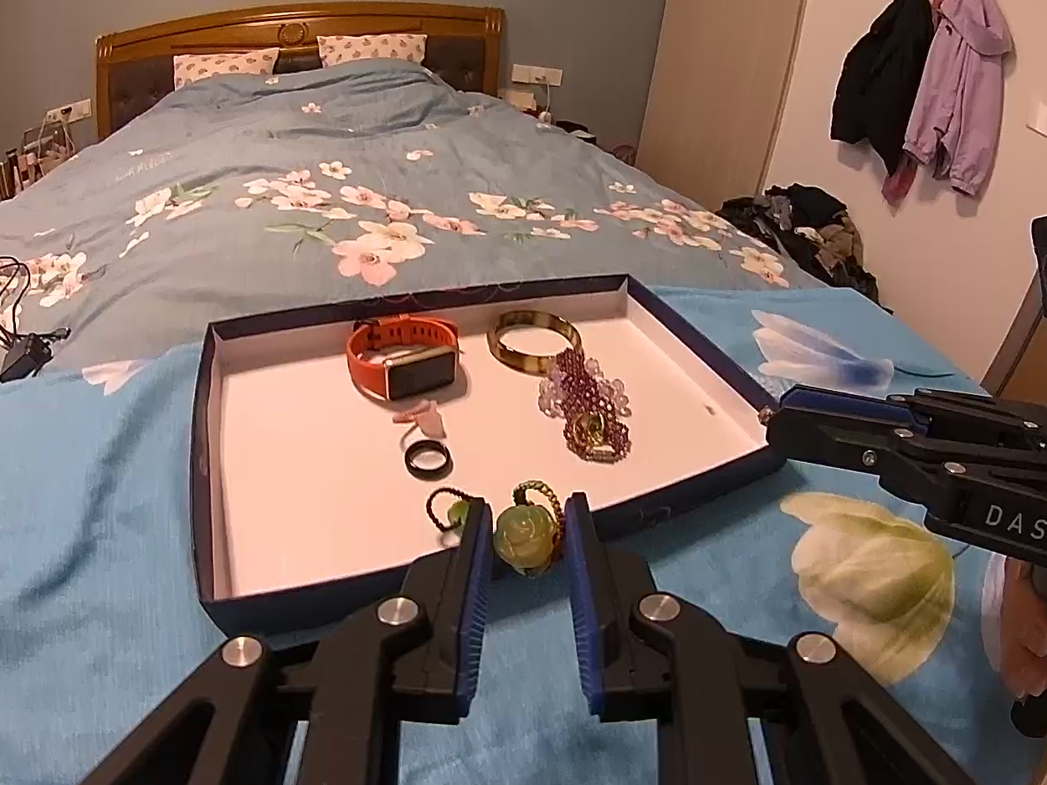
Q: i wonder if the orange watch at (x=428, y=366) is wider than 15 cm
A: No.
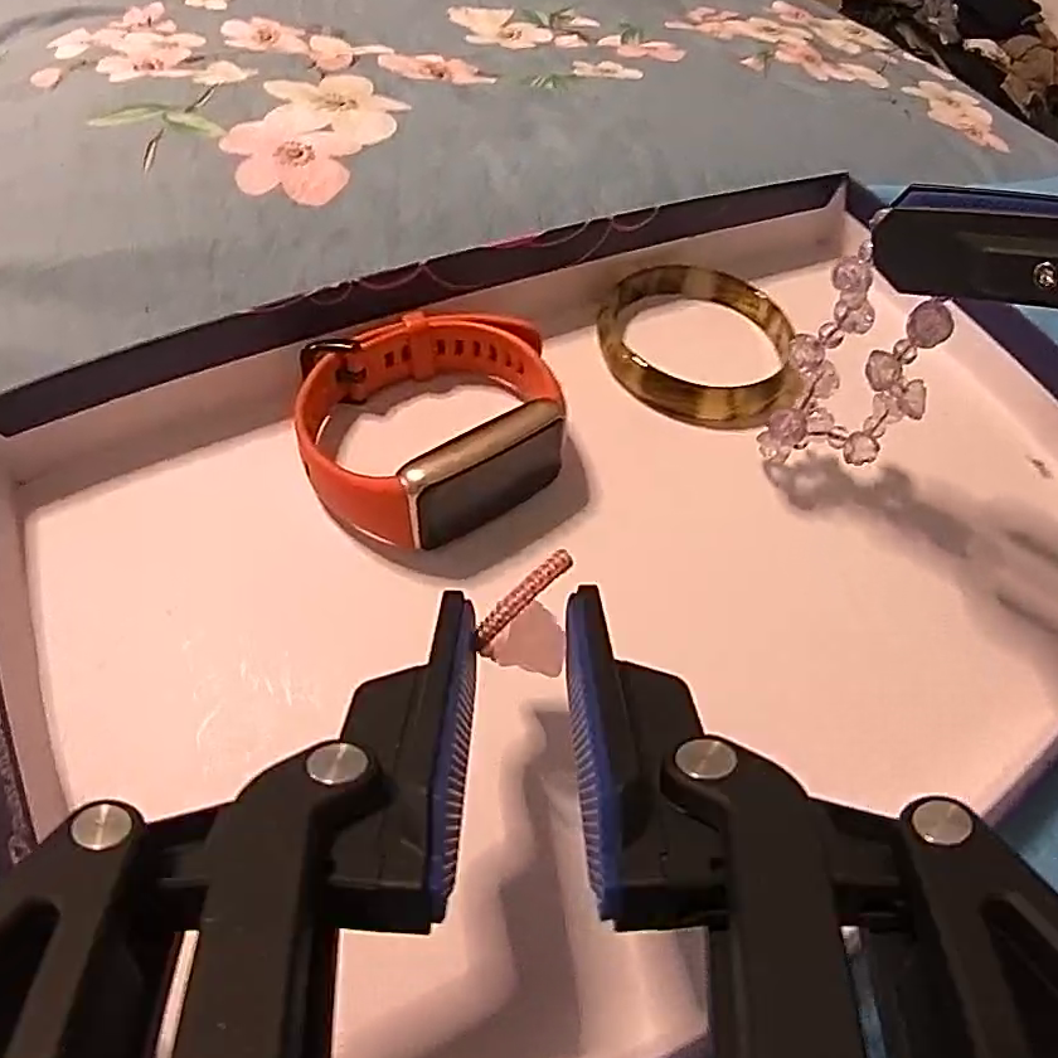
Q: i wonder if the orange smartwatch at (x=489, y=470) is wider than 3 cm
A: Yes.
